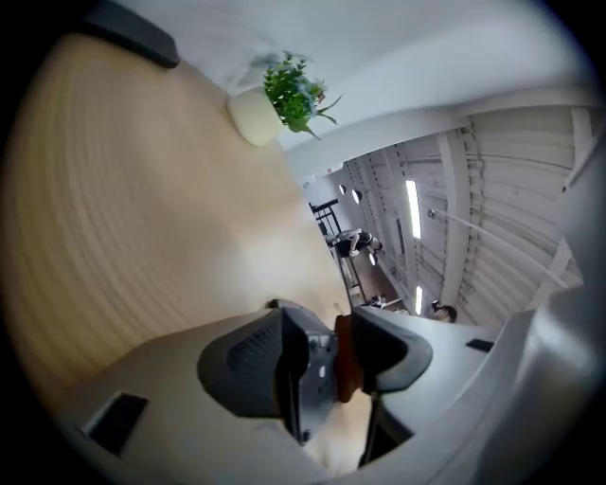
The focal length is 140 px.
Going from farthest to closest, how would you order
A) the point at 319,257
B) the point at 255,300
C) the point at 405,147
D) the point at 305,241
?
the point at 405,147, the point at 319,257, the point at 305,241, the point at 255,300

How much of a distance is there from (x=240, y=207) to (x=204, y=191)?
4.9 cm

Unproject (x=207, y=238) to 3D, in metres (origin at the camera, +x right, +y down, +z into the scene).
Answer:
(-0.078, 0.000, 0.092)

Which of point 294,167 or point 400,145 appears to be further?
point 400,145

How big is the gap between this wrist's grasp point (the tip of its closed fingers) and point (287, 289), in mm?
89

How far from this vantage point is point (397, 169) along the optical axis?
3.058m

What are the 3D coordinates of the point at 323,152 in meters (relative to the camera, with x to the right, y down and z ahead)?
(0.088, -0.726, 1.108)

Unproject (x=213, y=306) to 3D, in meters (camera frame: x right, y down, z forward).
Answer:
(-0.064, 0.044, 0.076)

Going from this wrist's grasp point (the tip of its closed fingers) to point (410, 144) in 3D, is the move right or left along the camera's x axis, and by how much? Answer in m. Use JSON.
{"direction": "right", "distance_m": 1.989}

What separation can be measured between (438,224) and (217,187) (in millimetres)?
3562

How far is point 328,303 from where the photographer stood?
374 millimetres

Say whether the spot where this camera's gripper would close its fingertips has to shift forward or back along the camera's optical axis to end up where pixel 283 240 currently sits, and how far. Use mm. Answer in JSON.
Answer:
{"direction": "forward", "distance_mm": 133}

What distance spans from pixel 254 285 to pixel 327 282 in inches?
15.02

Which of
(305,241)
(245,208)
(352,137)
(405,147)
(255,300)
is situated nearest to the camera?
(255,300)

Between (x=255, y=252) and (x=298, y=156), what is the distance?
1193 millimetres

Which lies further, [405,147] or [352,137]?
[405,147]

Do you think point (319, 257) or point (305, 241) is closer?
point (305, 241)

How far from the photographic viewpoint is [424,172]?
228.6cm

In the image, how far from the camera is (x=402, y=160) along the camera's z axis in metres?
2.761

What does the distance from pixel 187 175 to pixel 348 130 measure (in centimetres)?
132.9

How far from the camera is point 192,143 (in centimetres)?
9.5

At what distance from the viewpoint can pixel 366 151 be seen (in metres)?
1.110

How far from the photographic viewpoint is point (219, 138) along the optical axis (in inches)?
5.53

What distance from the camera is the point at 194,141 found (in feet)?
0.321

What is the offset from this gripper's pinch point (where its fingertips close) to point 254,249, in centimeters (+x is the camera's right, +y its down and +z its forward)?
(-7.2, -4.1, 3.8)

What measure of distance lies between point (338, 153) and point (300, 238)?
1.083m

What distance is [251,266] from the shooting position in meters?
0.132
